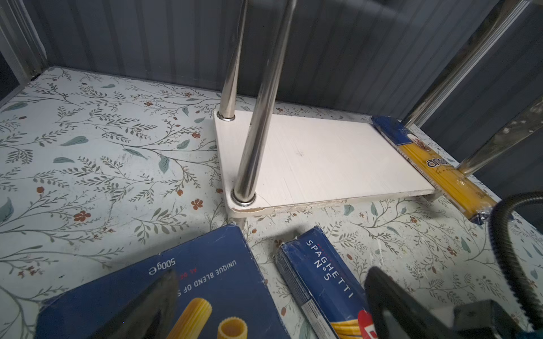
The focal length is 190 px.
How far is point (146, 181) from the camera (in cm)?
27.8
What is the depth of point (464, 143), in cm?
67.7
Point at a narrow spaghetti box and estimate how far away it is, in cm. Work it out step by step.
Position in the image: (329, 293)
Edge pixels: (301, 308), (354, 275)
Apparent span = √((354 − 301)² + (308 − 275)²) = 62 px
True span ≈ 7.3 cm
Depth = focal length × true span / apparent span = 190 × 7.3 / 62 = 22.4 cm
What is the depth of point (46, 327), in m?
0.116
